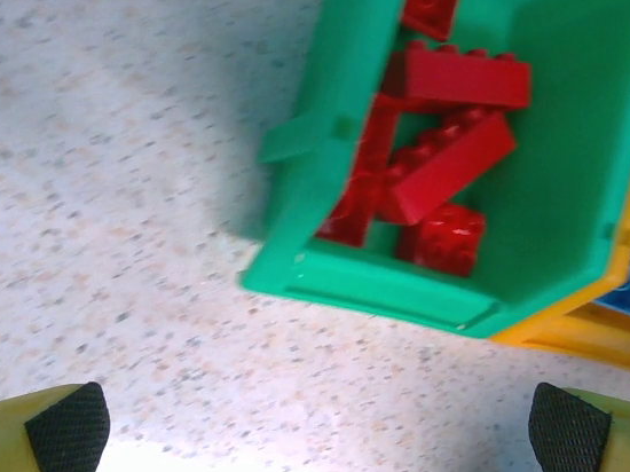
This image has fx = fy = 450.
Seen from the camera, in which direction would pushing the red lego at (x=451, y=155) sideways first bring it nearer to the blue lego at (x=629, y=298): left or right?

right

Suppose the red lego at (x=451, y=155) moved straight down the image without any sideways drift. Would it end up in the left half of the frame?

no

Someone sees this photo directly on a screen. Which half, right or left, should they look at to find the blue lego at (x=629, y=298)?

right

